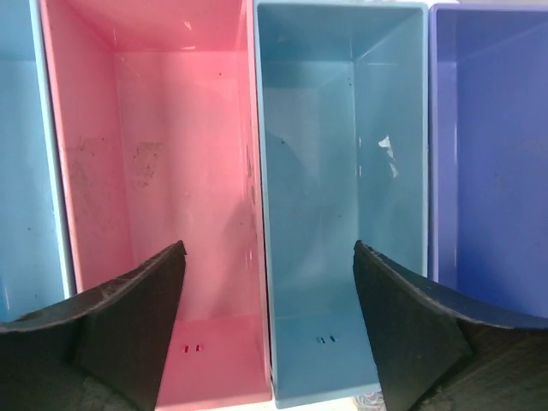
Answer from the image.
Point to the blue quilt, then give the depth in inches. Blue quilt not visible
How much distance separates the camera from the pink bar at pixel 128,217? No pink bar in view
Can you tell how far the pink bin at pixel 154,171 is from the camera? 7.7 in
